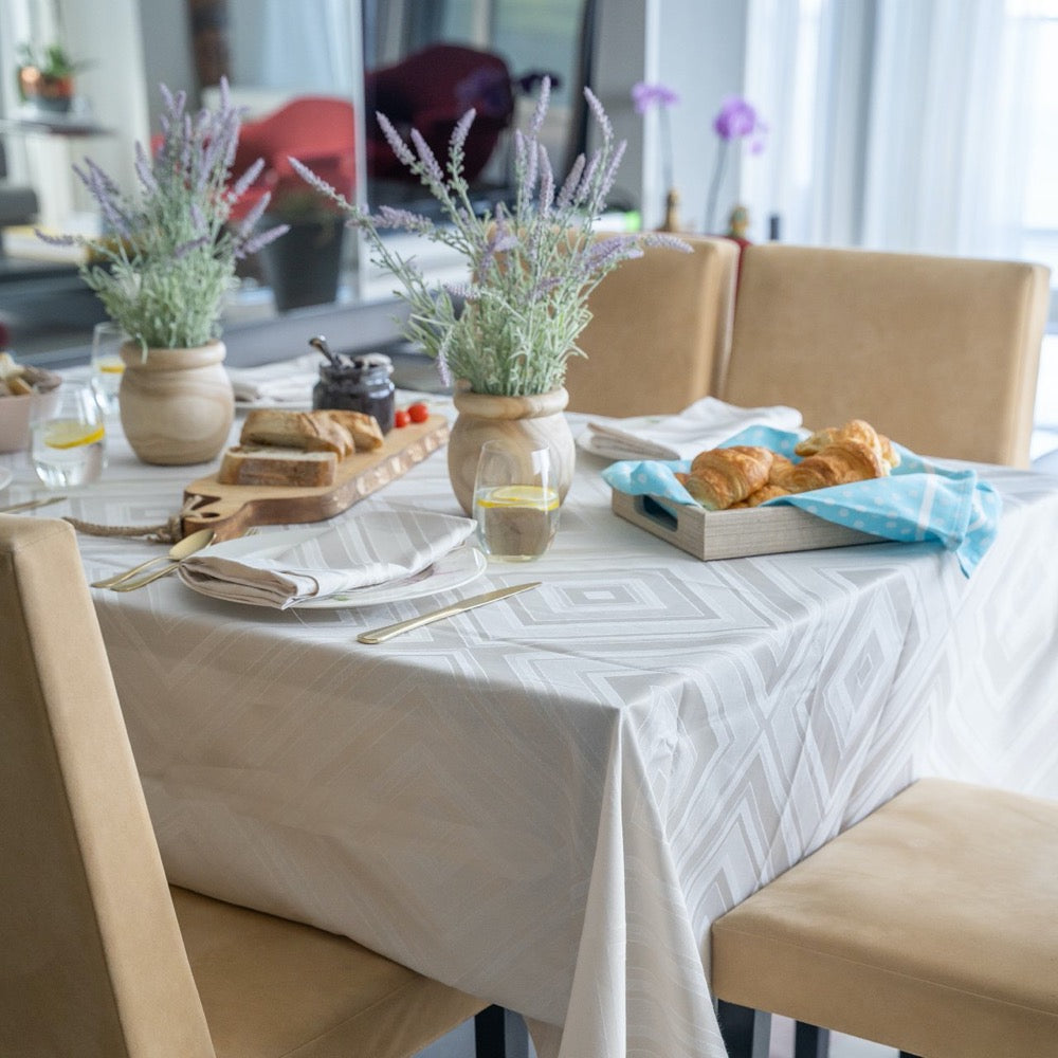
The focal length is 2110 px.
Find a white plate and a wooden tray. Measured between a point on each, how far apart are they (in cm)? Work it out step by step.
White plate: at (371, 596), depth ≈ 174.6 cm
Wooden tray: at (735, 529), depth ≈ 187.1 cm
Difference across the image ≈ 31.8 cm
Depth difference = 187.1 - 174.6 = 12.5 cm
Distance = √(difference across the image² + depth difference²) = √(31.8² + 12.5²) = 34.2 cm
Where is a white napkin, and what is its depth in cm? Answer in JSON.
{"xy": [324, 558], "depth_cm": 181.4}
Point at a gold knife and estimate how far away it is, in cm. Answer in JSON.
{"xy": [441, 615], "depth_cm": 172.6}
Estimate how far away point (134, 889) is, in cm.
149.4
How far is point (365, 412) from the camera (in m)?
2.236
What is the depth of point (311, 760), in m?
1.678
